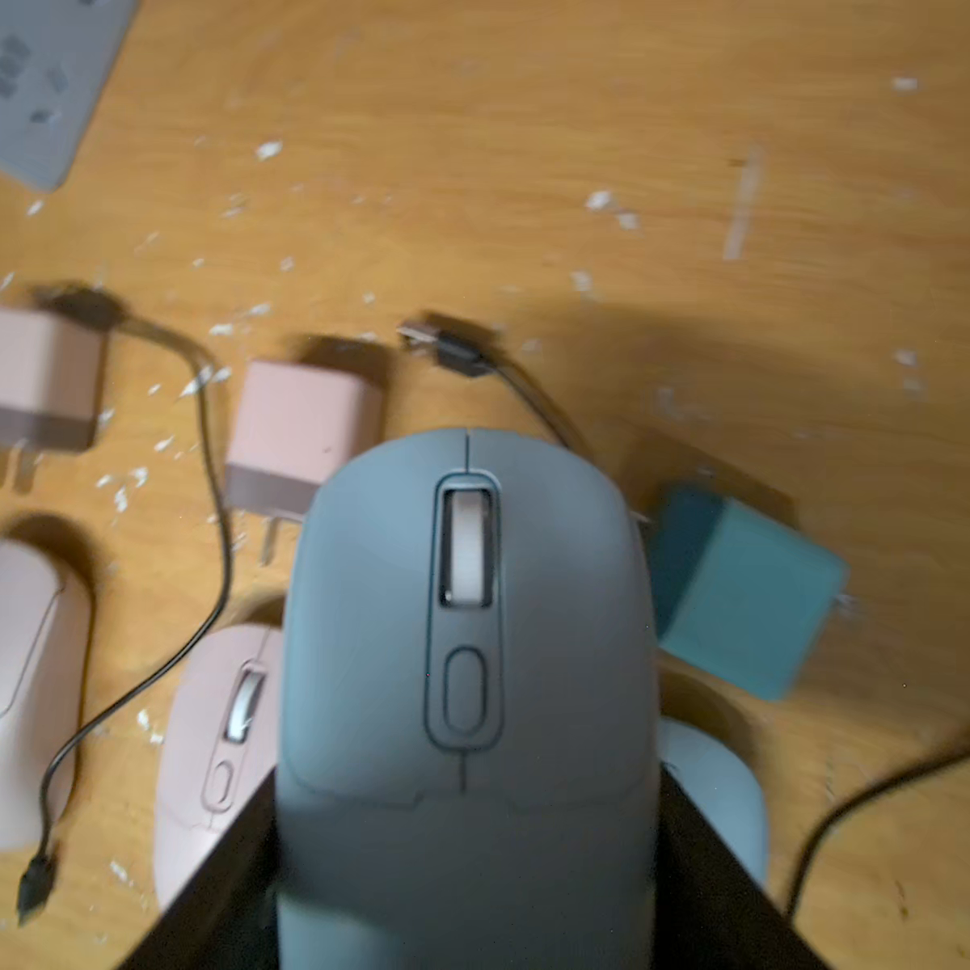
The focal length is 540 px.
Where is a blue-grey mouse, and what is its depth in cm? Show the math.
Location: (457, 655)
Endpoints: (283, 700), (656, 697)
Size in pixels = √((656 - 283)² + (700 - 697)²) = 373 px
Physical size ≈ 4.7 cm
Depth = focal length · physical size / size in pixels = 540 · 4.7 / 373 = 6.8 cm
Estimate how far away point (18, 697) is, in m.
0.181
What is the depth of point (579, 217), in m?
0.171
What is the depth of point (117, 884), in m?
0.203
